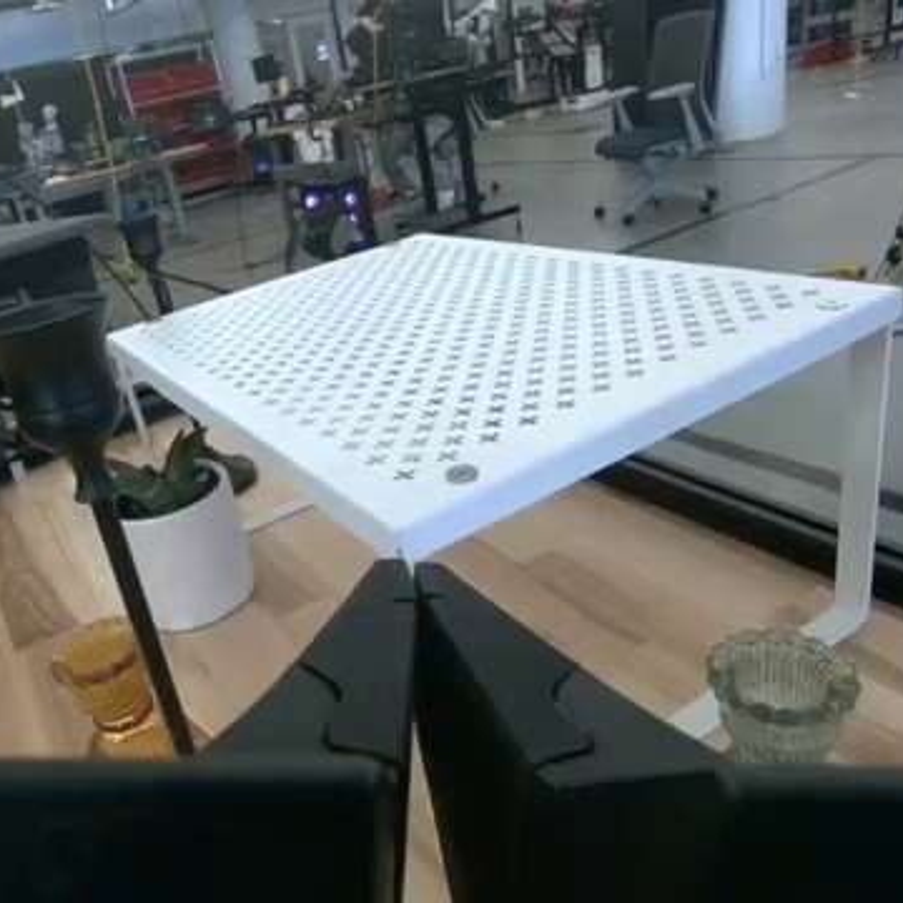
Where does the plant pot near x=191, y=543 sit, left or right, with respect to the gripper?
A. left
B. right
A

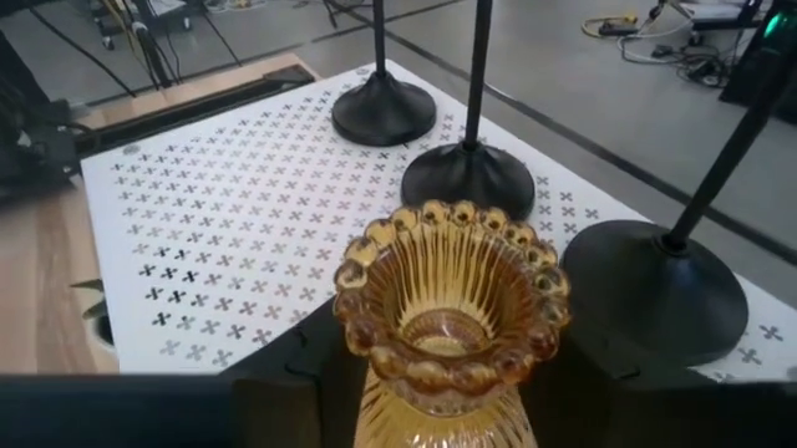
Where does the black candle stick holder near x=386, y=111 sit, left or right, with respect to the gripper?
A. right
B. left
B

